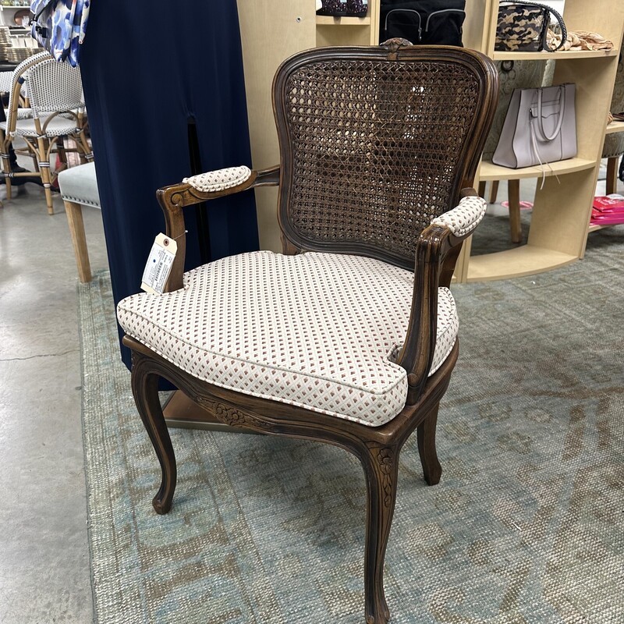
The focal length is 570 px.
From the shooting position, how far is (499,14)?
2113mm

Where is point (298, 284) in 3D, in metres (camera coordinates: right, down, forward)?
(-0.03, -0.06, 1.18)

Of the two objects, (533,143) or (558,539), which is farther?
(533,143)

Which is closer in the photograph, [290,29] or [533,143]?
[290,29]

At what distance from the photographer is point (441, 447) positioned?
1.49 metres

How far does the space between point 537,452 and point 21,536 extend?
1246 mm

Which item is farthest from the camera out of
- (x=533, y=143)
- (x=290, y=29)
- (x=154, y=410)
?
(x=533, y=143)

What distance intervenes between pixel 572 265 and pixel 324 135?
1764 mm

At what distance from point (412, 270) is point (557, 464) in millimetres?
627

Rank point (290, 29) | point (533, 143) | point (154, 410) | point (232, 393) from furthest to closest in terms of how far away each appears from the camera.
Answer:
1. point (533, 143)
2. point (290, 29)
3. point (154, 410)
4. point (232, 393)

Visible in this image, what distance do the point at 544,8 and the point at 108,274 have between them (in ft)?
6.88

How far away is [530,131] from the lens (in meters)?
2.34

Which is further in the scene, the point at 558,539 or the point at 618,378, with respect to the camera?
the point at 618,378

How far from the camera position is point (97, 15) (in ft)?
4.06

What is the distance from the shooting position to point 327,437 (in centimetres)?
95

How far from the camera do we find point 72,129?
3.58 meters

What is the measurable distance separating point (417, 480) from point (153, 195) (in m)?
0.96

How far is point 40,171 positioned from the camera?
13.2ft

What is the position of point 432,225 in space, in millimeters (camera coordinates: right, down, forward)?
(190, -137, 900)

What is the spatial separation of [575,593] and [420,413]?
49 cm

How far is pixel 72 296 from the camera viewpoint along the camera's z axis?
96.2 inches

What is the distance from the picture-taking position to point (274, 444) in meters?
1.51

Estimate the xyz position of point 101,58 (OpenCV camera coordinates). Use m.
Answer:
(-0.47, -0.57, 1.28)
